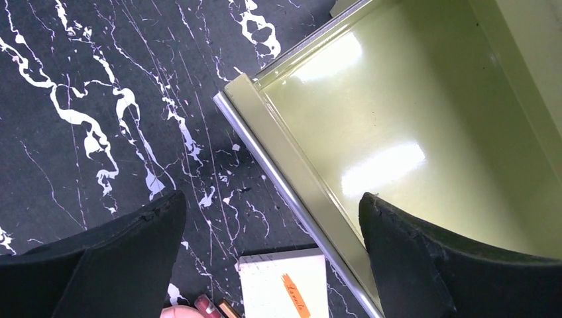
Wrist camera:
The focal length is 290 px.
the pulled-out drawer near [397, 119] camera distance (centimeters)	20.7
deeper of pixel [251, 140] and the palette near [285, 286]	palette near [285, 286]
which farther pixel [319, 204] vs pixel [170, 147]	pixel [170, 147]
